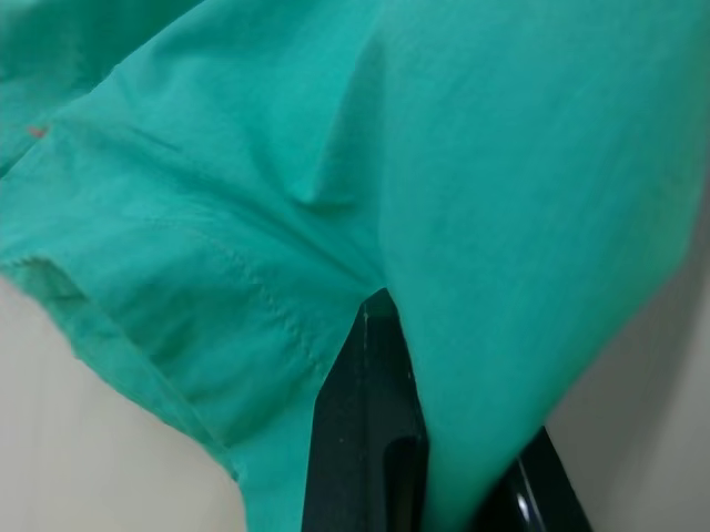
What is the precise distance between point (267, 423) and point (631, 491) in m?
0.067

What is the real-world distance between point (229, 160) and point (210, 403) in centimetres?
5.3

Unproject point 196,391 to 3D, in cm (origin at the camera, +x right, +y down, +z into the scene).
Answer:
(-3.2, 2.5, 8.8)

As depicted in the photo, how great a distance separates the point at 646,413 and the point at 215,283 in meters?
0.084

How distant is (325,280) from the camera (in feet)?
0.296

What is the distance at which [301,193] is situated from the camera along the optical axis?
3.68 inches

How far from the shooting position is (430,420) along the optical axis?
0.198ft

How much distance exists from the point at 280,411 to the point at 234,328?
0.75 inches

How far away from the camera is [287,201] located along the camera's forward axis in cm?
9.5

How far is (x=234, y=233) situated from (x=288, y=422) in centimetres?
4.0

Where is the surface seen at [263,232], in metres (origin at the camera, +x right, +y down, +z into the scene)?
(-0.020, -0.007, 0.095)

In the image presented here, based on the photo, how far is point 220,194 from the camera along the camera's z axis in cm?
9.8

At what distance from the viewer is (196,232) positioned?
9.2 centimetres

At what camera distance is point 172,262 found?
90mm

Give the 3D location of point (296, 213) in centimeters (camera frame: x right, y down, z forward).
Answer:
(-1.3, -1.1, 9.4)

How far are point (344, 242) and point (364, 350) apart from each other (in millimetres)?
31

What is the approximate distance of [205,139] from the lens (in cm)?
10.1

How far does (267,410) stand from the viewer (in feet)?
0.278
